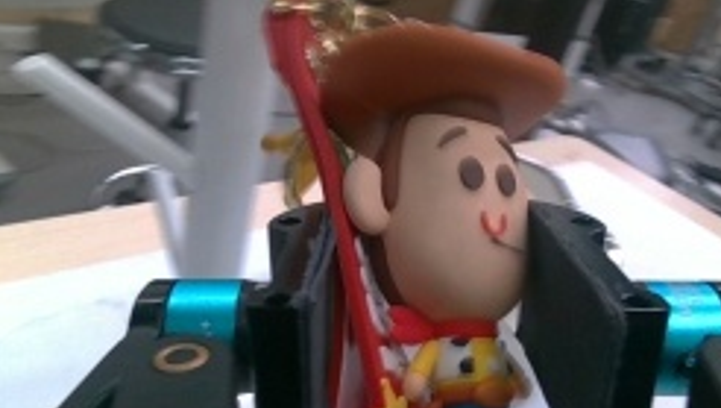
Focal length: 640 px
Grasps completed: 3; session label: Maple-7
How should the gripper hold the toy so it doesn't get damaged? Gently but securely, without squeezing hard.
checking depth order, point <259, 159> or the cowboy figure keychain at <444, 239> nearer the camera? cowboy figure keychain at <444, 239>
Measure how far point <643, 397> and the cowboy figure keychain at <444, 239> are from each other. Measure in centimetres. Digits only. 3.6
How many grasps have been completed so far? 3 grasps
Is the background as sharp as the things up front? No, the background is blurrier.
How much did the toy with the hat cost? Can't tell from a photo.
